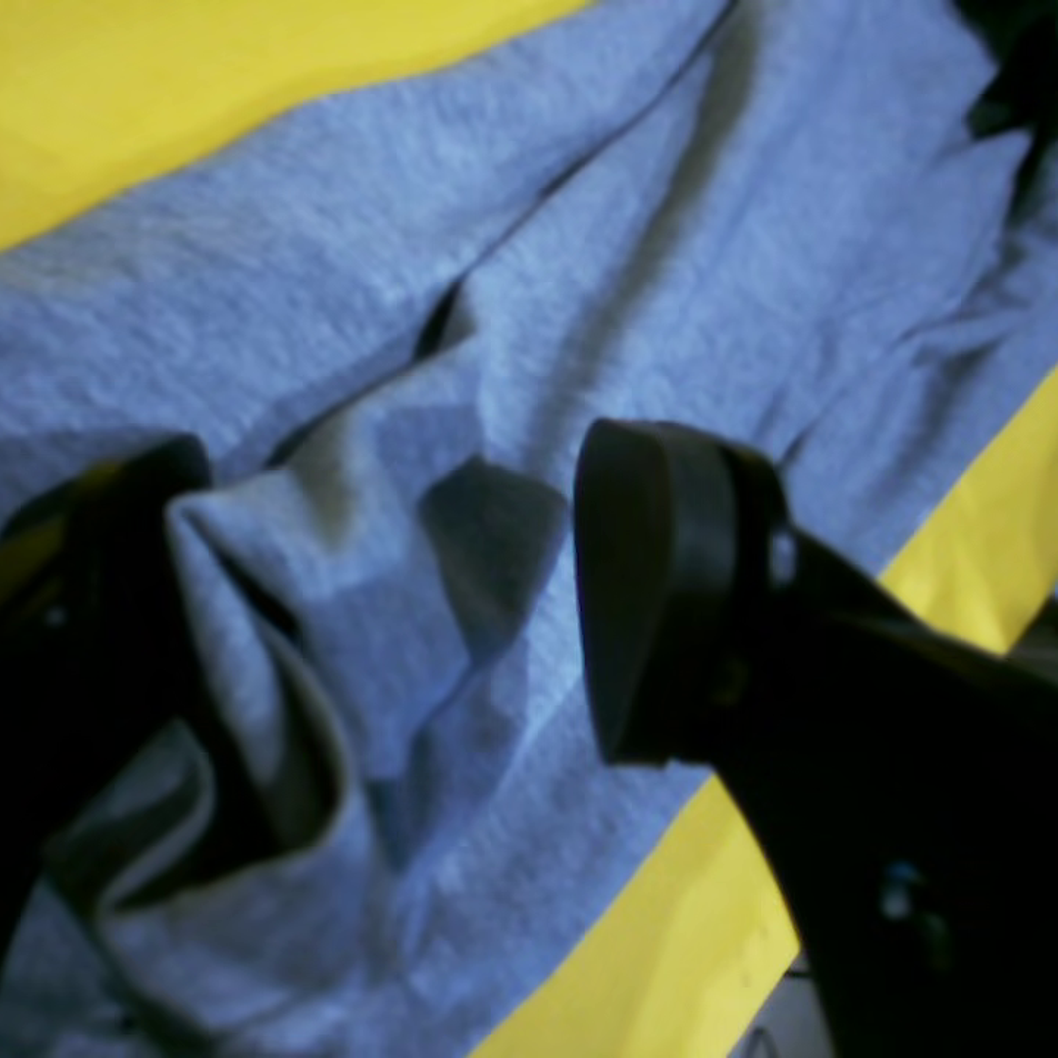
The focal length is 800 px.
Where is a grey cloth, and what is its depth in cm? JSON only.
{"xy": [707, 222], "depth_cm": 18.8}
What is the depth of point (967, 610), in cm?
30.2
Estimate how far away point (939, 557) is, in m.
0.290
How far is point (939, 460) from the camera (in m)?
0.262
